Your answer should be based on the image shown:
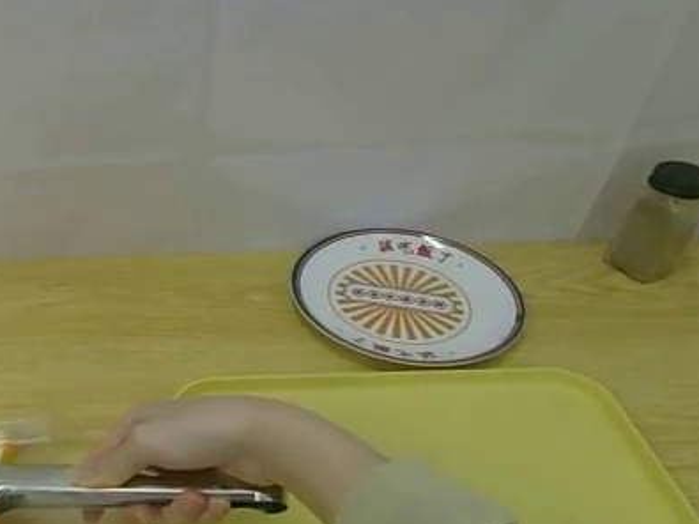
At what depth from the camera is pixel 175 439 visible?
41.7cm

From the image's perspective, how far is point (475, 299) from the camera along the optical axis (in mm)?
712

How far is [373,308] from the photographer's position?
69.3 cm

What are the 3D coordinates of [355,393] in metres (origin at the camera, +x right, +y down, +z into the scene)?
(0.002, 0.095, 0.572)

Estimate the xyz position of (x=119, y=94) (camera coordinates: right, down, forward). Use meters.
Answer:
(-0.160, -0.132, 0.579)

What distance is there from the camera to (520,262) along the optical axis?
0.767m

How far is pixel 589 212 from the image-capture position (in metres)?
0.790

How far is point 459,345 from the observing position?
66.7 centimetres

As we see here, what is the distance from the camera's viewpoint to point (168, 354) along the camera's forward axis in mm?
604

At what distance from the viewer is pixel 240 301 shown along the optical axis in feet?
2.178

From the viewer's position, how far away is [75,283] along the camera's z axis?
0.656m

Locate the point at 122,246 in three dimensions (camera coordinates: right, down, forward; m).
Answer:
(-0.187, -0.014, 0.686)
